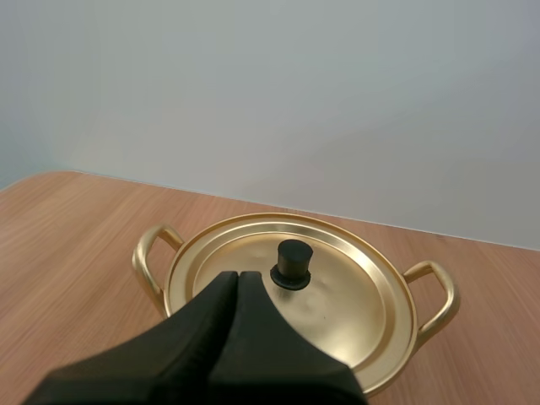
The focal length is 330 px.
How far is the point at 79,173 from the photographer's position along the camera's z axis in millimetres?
454

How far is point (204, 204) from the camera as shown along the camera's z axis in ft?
1.401

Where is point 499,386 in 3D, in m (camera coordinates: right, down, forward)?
(0.174, 0.145, 0.254)

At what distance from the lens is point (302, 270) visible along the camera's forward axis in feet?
0.704

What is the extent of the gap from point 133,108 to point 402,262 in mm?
370

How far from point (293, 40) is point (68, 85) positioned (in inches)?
10.84

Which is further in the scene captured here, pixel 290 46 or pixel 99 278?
pixel 290 46

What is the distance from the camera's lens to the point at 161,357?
0.061 m

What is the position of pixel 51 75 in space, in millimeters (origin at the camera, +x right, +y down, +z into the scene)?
(-269, -151, 389)

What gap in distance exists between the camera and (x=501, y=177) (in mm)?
391

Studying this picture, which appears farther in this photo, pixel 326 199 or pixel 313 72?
pixel 326 199

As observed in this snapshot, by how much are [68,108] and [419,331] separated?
454mm

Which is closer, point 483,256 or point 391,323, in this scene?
point 391,323

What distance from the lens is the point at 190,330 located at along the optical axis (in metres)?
0.074

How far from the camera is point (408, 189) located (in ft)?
1.355

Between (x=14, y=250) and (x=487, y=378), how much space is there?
1.427 feet

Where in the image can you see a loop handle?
[435,291]

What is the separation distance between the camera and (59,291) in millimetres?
279
